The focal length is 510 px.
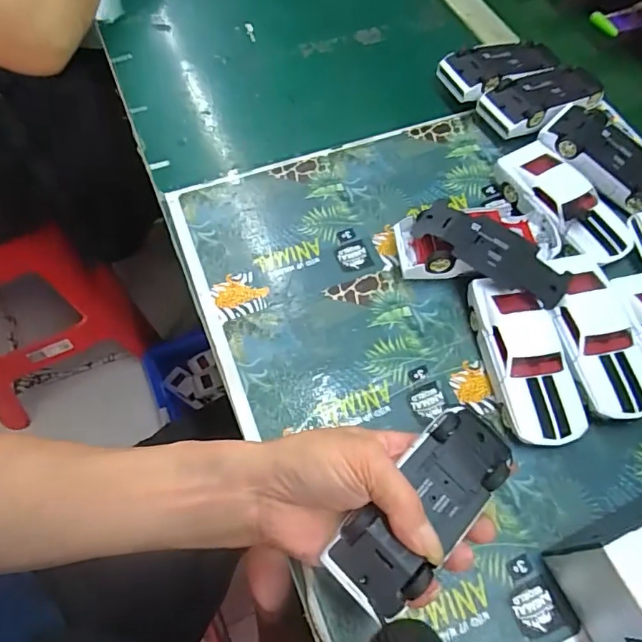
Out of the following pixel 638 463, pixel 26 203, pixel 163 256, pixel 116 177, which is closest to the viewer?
pixel 638 463

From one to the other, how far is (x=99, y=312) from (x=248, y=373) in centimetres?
70.0

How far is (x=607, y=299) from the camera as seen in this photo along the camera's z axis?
37.7cm

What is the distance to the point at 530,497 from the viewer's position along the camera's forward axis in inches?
13.47

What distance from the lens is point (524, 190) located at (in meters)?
0.438

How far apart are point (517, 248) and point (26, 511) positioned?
1.239 feet

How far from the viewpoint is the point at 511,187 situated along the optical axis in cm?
45.2

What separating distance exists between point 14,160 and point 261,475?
0.574 meters

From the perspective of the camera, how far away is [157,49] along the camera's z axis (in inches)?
21.85

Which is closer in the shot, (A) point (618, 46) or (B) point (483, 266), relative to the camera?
(B) point (483, 266)

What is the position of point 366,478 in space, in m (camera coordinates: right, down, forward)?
(0.024, 0.082, 0.266)

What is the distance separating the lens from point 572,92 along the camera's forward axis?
0.481 m

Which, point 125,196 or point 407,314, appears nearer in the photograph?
point 407,314

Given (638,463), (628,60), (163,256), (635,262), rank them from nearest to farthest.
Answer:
(638,463) < (635,262) < (628,60) < (163,256)

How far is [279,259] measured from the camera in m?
0.427

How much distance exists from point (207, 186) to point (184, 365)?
2.443 feet

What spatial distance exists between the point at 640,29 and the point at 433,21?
0.740ft

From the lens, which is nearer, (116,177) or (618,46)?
(618,46)

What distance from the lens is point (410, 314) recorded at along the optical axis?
1.333ft

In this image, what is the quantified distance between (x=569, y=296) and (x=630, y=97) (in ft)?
1.192

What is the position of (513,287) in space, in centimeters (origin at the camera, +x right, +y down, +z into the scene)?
(14.4, -2.5, 38.0)

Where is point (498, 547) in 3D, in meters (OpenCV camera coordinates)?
(0.115, 0.146, 0.328)

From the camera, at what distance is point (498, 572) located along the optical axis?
321mm
